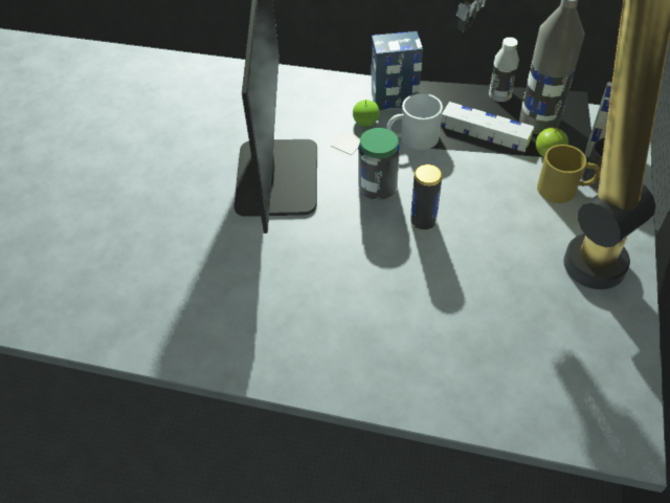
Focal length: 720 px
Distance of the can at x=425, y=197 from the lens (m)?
1.35 metres
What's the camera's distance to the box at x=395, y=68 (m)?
1.57 metres
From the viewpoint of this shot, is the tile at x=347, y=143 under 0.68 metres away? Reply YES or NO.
NO
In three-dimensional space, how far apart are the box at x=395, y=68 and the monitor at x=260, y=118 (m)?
0.49 metres
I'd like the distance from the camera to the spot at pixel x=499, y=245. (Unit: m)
1.40 metres
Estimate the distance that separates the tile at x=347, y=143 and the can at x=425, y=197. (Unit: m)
0.31 metres
